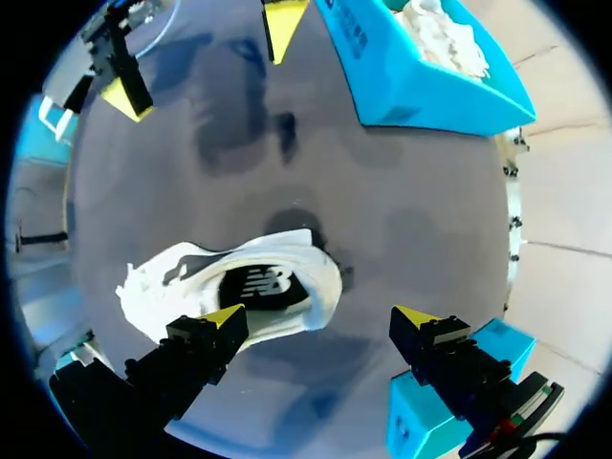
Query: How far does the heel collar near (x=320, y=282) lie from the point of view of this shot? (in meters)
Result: 0.139 m.
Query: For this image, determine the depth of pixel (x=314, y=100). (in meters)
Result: 0.224 m.
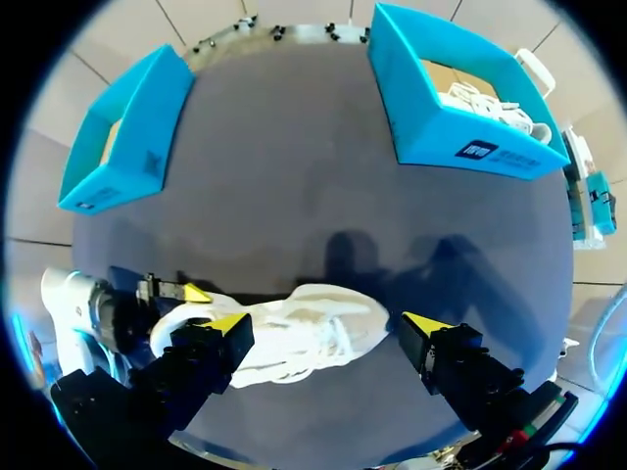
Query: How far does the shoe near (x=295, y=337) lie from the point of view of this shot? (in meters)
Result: 0.180 m.
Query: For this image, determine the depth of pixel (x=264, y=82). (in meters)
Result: 0.294 m.
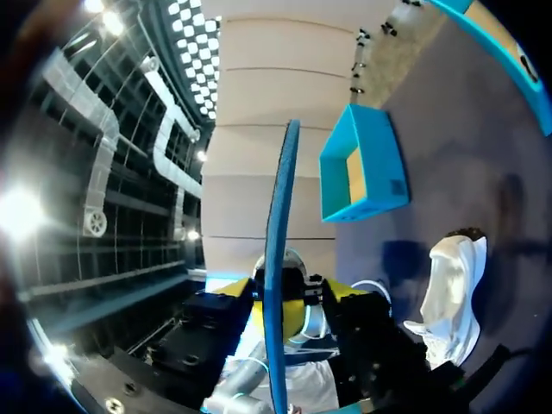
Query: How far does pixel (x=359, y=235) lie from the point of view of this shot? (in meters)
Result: 0.690 m.
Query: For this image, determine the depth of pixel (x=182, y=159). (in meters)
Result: 5.118 m.
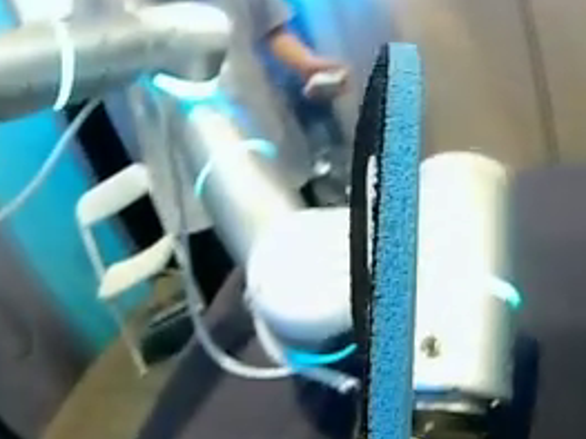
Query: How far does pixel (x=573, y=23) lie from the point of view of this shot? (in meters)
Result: 1.309 m.
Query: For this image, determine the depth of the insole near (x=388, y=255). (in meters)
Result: 0.077 m.
